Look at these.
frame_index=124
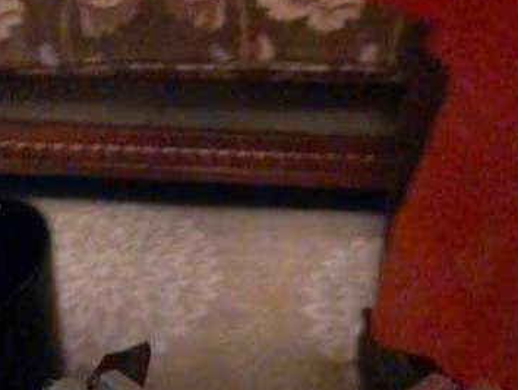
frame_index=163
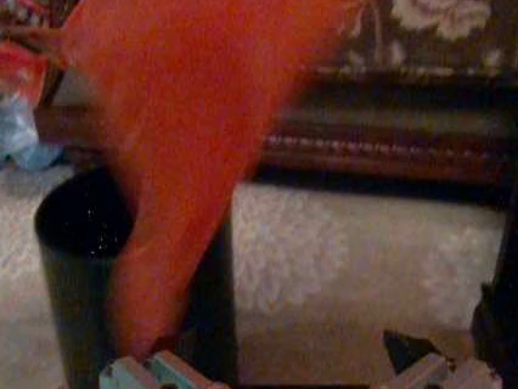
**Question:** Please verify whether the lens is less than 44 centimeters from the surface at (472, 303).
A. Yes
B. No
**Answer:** B

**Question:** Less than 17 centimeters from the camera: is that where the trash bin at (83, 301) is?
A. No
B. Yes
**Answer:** A

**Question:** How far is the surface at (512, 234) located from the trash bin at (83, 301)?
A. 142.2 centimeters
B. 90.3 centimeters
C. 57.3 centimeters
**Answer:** C

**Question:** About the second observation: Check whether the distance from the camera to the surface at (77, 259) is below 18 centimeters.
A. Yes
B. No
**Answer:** B

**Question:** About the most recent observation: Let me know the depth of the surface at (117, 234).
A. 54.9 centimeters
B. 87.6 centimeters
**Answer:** A

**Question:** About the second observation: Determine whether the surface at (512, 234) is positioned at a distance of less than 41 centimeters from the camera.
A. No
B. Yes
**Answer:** A

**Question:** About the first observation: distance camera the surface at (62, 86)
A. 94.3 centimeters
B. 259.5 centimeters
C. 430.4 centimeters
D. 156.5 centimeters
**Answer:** A

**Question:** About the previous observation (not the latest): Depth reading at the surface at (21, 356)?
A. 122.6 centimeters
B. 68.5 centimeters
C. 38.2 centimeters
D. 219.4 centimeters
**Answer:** C

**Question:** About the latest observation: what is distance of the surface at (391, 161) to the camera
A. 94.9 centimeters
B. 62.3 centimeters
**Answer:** A

